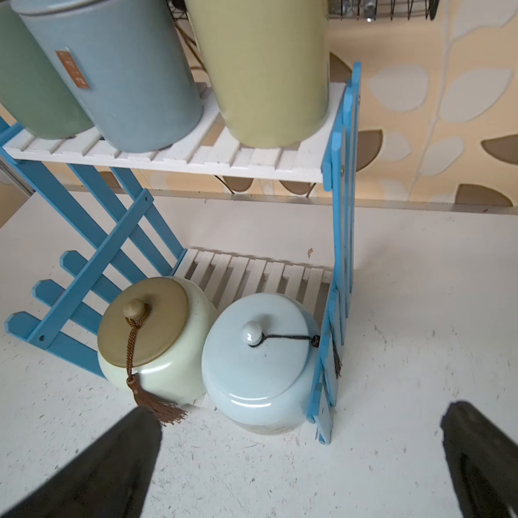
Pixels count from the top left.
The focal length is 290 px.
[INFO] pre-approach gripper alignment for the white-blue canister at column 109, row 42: left: 10.5 centimeters / up: 11.4 centimeters
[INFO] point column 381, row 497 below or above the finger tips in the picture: below
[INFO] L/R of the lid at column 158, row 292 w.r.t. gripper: left
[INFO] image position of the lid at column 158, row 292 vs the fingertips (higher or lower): higher
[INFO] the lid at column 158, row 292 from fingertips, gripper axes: left: 15.4 centimeters / down: 9.1 centimeters / forward: 21.2 centimeters
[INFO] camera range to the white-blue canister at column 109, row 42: 16.3 centimeters
